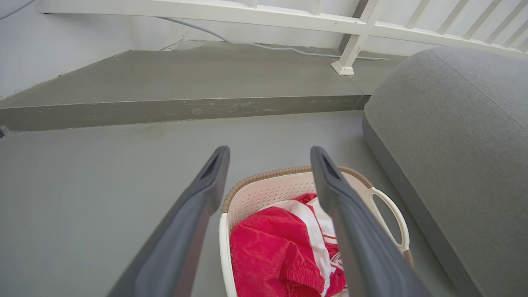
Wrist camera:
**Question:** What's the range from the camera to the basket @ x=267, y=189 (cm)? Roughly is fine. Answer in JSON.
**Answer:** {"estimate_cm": 39}

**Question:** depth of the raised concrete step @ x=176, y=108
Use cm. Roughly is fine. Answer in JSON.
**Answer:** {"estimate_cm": 53}

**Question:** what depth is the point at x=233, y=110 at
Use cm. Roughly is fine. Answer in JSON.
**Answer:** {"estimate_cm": 59}

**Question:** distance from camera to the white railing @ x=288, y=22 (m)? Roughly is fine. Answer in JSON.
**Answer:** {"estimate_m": 0.55}

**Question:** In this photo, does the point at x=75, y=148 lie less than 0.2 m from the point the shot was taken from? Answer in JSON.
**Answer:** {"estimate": false}

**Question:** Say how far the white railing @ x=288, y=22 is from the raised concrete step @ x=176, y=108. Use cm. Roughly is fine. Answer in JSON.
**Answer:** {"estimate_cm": 39}

